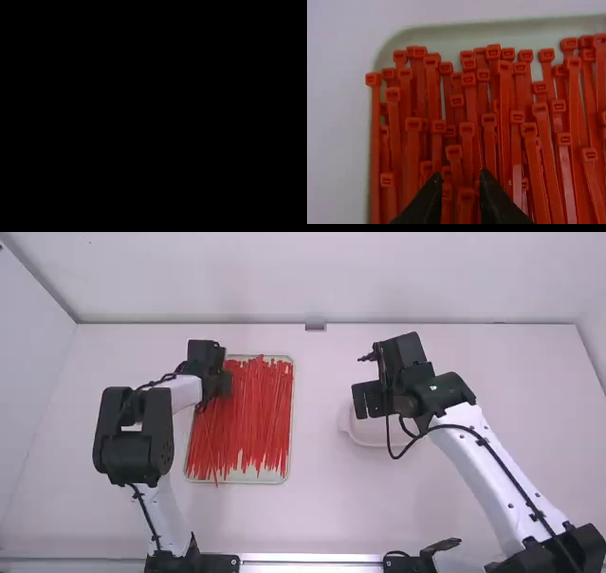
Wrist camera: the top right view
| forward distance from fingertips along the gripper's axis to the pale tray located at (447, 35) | 7.0 centimetres. |
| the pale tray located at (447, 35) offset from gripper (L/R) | 1.0 centimetres left. |
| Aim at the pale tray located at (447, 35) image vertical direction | Up. |
